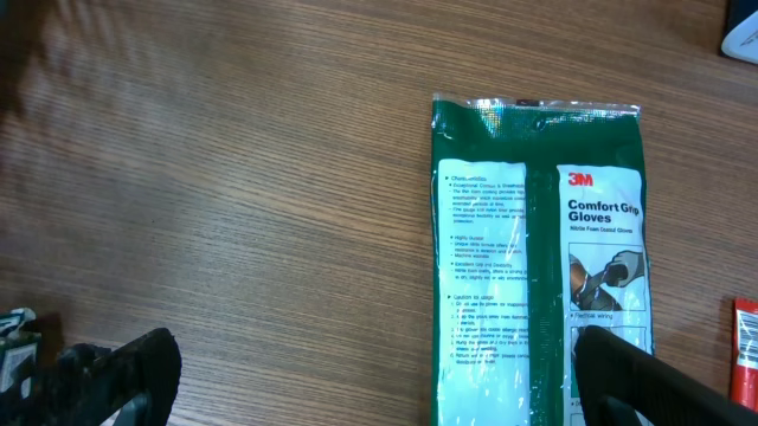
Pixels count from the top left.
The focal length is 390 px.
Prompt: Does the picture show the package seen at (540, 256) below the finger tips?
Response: No.

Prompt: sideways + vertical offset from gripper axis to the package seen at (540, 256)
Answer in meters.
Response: Move 0.093 meters right and 0.047 meters down.

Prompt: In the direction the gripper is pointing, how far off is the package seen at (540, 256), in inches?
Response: Looks like 4.6 inches.

